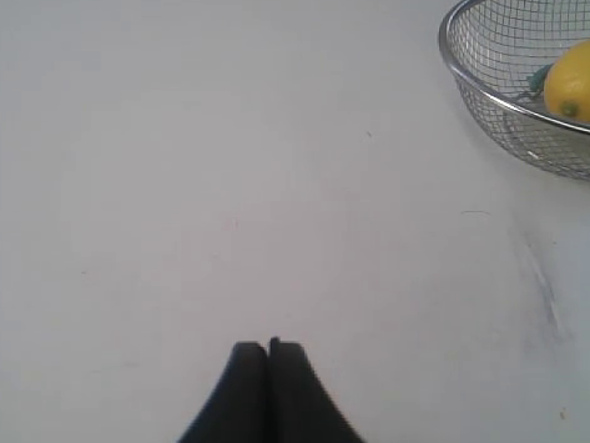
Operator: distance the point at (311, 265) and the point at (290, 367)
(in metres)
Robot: 0.219 metres
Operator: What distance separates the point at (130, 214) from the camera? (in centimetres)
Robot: 35.4 centimetres
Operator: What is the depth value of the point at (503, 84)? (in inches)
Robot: 17.2 inches
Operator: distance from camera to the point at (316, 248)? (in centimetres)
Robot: 33.2 centimetres
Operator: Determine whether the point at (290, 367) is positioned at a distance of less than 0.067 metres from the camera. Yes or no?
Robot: no
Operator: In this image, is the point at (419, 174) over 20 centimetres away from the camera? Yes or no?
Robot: yes
